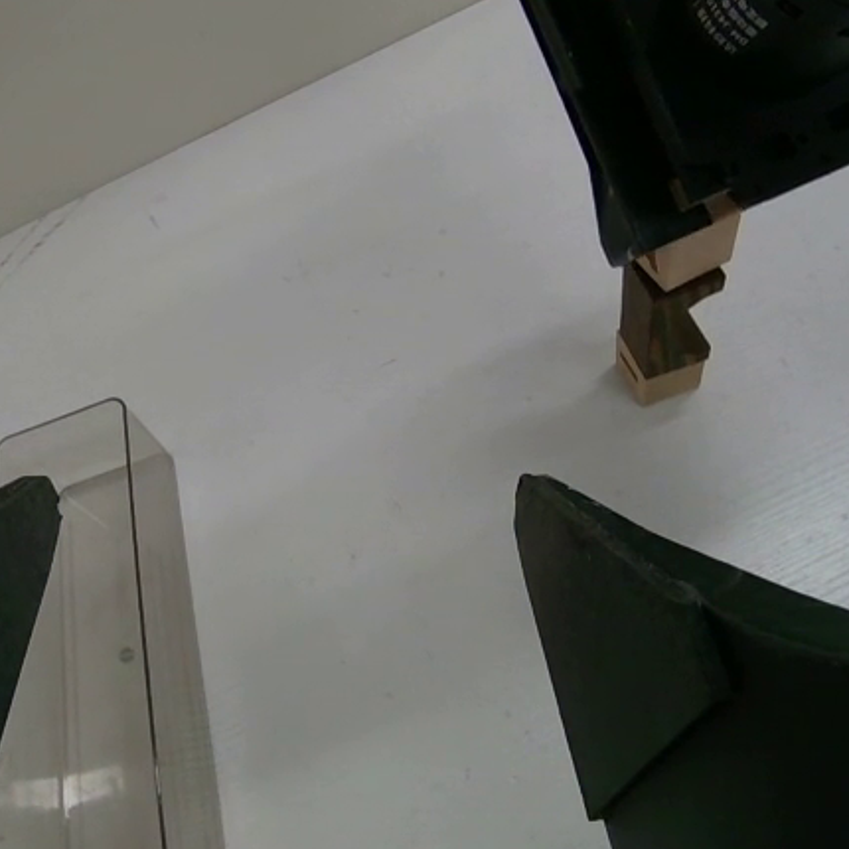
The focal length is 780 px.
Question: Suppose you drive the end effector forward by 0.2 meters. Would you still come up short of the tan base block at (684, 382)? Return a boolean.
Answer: False

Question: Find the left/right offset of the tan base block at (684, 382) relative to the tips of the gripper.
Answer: Roughly 183 millimeters to the right.

